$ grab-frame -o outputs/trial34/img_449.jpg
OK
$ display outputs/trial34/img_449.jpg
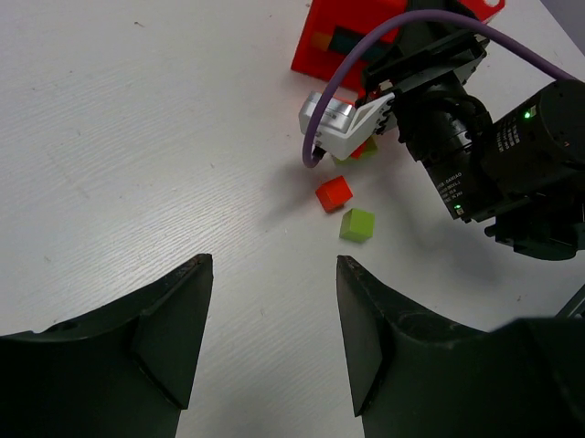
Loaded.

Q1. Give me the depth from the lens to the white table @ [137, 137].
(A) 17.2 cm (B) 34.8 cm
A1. (B)

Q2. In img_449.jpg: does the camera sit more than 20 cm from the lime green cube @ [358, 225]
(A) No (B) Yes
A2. (B)

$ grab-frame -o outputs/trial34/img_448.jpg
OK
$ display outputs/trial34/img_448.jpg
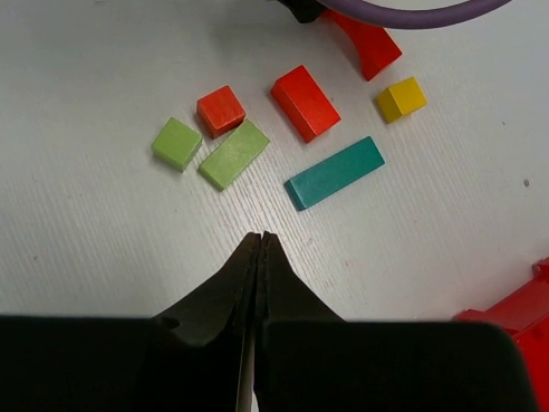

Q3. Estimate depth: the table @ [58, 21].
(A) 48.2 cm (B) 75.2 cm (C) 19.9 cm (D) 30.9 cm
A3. (D)

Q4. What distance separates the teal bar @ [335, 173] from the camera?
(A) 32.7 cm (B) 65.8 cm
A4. (A)

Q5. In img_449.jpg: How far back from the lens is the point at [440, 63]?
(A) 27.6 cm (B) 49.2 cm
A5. (A)

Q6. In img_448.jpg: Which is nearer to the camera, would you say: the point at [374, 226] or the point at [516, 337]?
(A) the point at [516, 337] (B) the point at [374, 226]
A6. (A)

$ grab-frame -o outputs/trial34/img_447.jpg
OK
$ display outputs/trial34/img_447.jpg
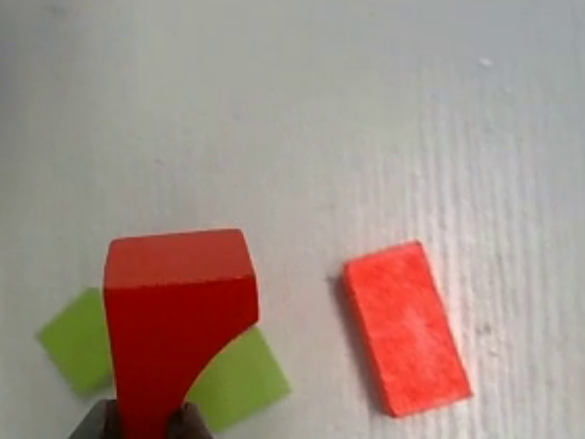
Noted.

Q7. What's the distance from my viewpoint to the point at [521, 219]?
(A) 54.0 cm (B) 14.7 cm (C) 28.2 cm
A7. (C)

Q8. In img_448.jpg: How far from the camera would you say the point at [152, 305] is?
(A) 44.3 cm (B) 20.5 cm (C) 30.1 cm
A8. (C)

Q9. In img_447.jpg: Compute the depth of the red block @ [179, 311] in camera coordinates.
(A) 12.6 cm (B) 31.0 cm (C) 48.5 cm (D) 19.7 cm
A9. (A)

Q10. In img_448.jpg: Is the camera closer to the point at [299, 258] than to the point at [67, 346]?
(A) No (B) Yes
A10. (A)

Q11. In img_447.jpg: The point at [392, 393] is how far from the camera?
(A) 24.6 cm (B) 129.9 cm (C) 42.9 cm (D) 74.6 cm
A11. (A)

